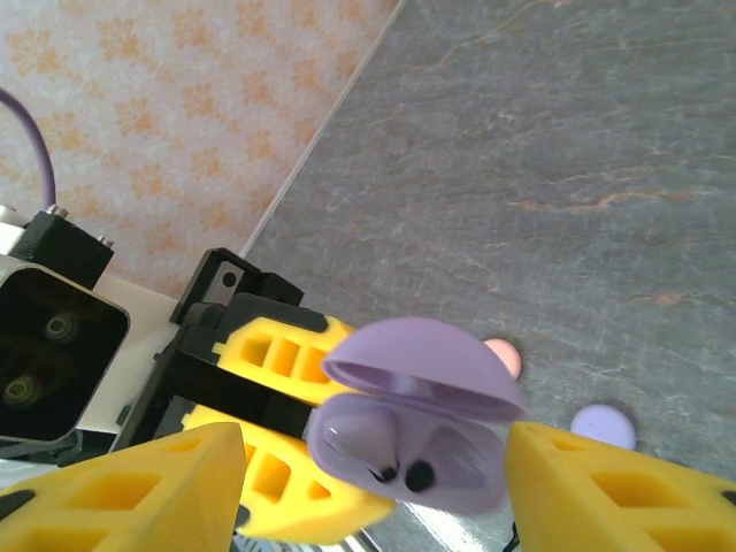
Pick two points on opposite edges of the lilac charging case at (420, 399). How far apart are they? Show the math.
Physical span: about 4.2 cm
Edge pixels: (396, 498), (440, 322)
Span in the image = sqrt((440 - 396)^2 + (498 - 322)^2) = 181 px
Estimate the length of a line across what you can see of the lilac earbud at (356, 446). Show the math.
Physical span: about 1.5 cm
Edge pixels: (332, 447), (396, 445)
Span in the image = sqrt((396 - 332)^2 + (447 - 445)^2) = 64 px
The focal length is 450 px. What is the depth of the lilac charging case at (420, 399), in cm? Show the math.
Distance from the camera = focal length * physical span / span in the image = 450 * 4.2 / 181 = 10.4 cm
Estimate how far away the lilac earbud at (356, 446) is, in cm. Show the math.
Distance from the camera = focal length * physical span / span in the image = 450 * 1.5 / 64 = 10.5 cm
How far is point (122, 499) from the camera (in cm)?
7.2
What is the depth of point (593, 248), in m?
0.44
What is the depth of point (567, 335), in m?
0.43
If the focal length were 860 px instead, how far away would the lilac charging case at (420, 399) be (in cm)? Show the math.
Distance from the camera = focal length * physical span / span in the image = 860 * 4.2 / 181 = 20.0 cm
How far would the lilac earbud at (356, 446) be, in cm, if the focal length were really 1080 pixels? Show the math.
Distance from the camera = focal length * physical span / span in the image = 1080 * 1.5 / 64 = 25.3 cm
